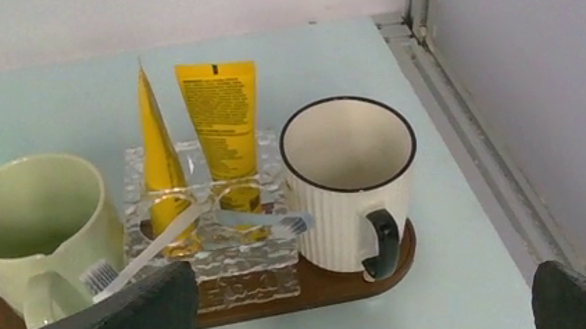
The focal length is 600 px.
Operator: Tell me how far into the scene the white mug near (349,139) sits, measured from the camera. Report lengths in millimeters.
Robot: It's roughly 429 mm from the lens.
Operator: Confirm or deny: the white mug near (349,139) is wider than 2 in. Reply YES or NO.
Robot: YES
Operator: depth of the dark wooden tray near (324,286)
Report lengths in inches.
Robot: Depth: 17.1 in.
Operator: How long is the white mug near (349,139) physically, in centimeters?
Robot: Best guess, 12.1 cm.
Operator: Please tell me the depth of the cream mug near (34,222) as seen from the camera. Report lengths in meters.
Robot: Around 0.398 m.
